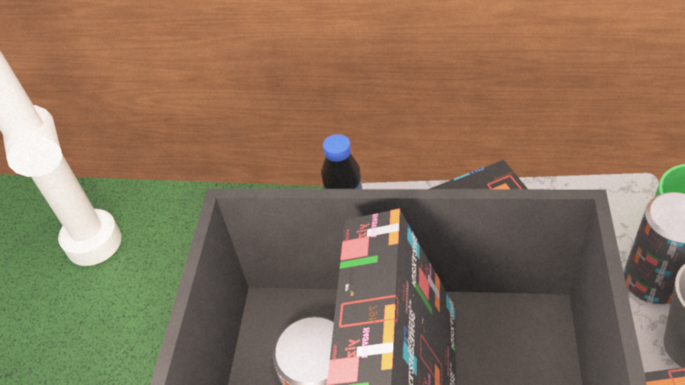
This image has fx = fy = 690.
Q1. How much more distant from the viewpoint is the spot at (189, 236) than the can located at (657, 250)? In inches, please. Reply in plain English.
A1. It's 7.9 inches deeper.

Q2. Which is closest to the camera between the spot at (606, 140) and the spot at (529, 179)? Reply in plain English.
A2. The spot at (529, 179) is closer to the camera.

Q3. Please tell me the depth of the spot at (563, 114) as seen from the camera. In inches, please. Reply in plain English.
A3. That's 49.3 inches.

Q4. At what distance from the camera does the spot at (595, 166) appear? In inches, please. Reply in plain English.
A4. 52.7 inches from the camera.

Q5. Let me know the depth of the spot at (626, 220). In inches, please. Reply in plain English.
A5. I'd say 33.5 inches.

